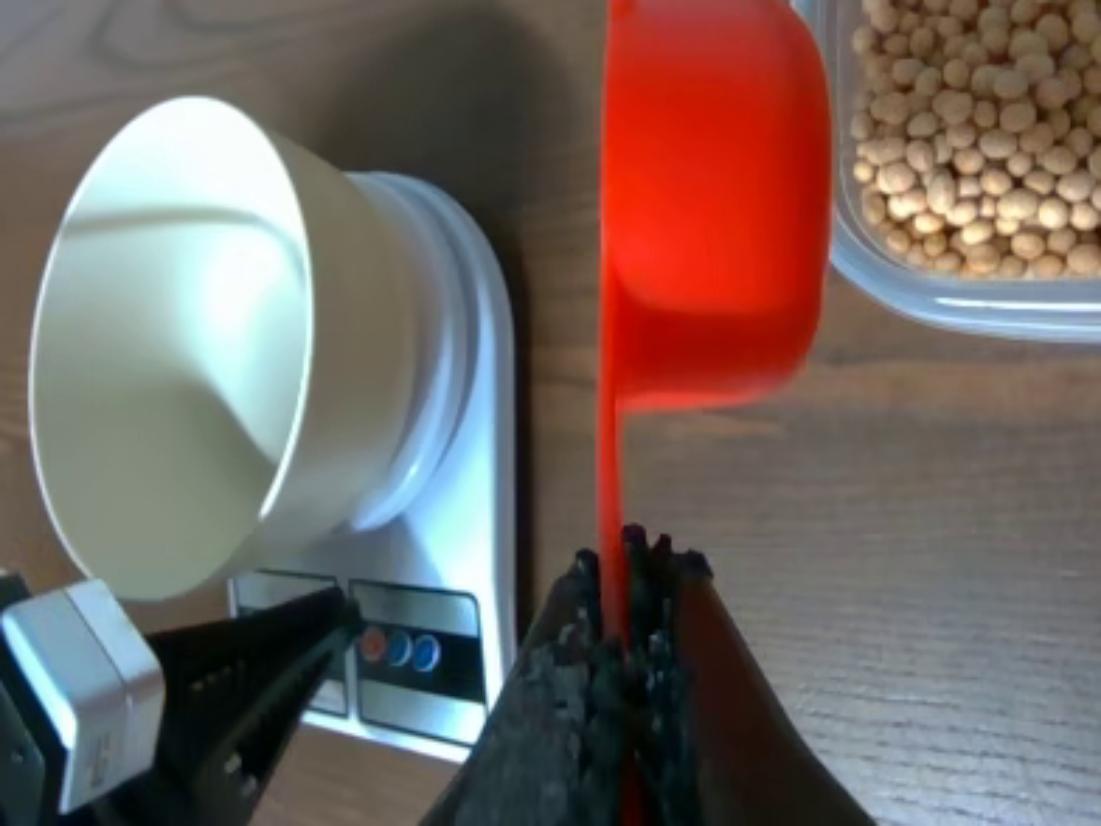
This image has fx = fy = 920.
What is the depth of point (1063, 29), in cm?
19.8
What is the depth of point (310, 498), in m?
0.272
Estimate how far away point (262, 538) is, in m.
0.265
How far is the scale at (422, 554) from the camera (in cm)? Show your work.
True size ≈ 20.2 cm
Opposite edges: (339, 733), (485, 240)
Size in pixels = √((485 − 339)² + (733 − 240)²) = 514 px
Distance = focal length × true size ÷ size in pixels = 920 × 20.2 ÷ 514 = 36.2 cm
